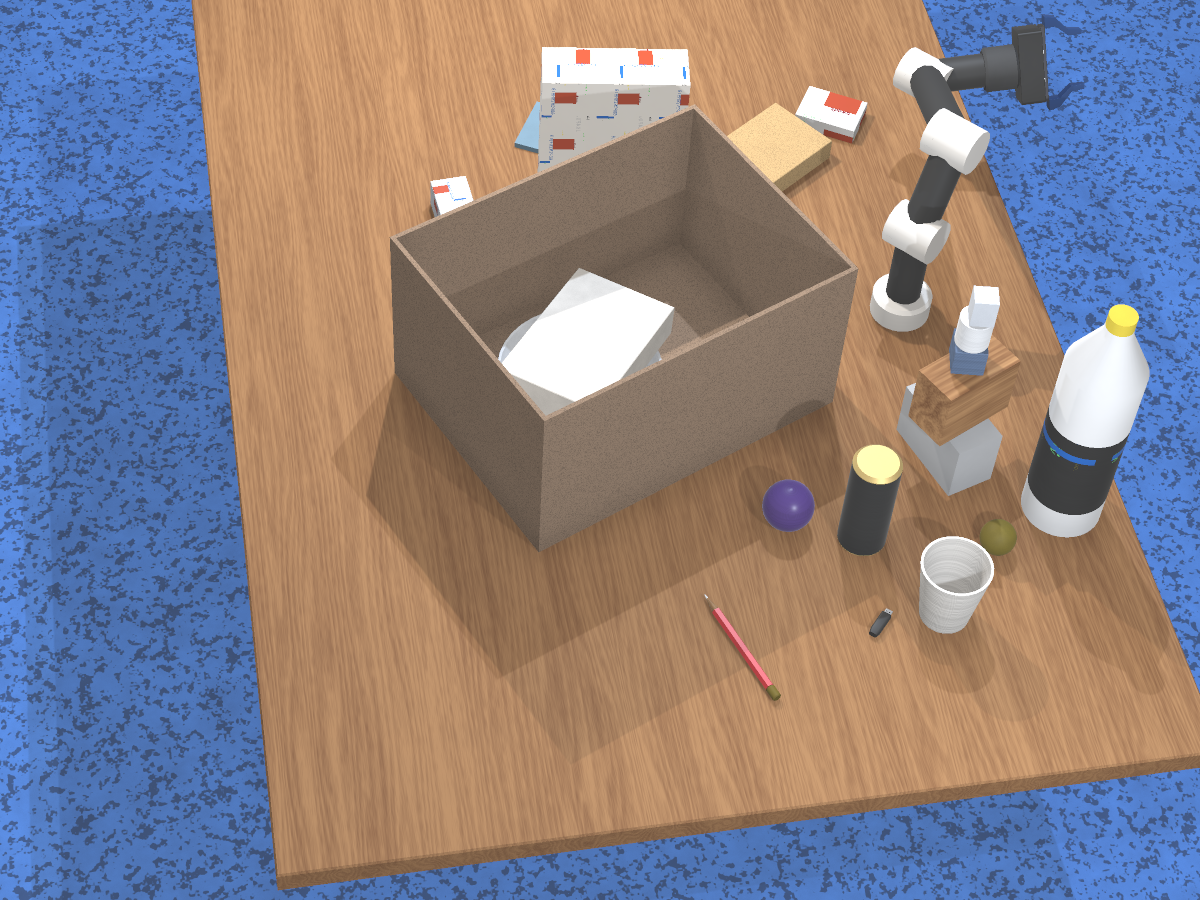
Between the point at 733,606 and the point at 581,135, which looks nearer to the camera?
the point at 733,606

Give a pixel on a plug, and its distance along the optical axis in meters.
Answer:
(880, 623), 2.396 meters

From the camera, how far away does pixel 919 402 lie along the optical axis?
246.0 centimetres

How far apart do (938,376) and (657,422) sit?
0.305 m

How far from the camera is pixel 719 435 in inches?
98.37

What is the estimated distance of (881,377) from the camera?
262.4 centimetres

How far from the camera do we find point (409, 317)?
2.477 meters

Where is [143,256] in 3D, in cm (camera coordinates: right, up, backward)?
(-74.3, 31.5, -371.2)

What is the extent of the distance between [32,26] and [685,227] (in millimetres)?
1808

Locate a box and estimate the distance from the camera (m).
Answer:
(587, 341), 2.518 m

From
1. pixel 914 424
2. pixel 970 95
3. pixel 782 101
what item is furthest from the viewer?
pixel 970 95

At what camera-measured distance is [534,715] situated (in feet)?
7.594

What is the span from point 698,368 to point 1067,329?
1.487m

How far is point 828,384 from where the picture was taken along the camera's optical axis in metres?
2.563

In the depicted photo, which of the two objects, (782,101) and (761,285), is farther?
(782,101)

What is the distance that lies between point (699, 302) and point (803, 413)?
0.667ft

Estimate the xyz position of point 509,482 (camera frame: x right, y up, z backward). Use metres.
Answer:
(-0.096, -0.035, -2.430)

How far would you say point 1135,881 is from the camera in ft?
10.080

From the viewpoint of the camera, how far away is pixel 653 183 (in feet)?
8.616
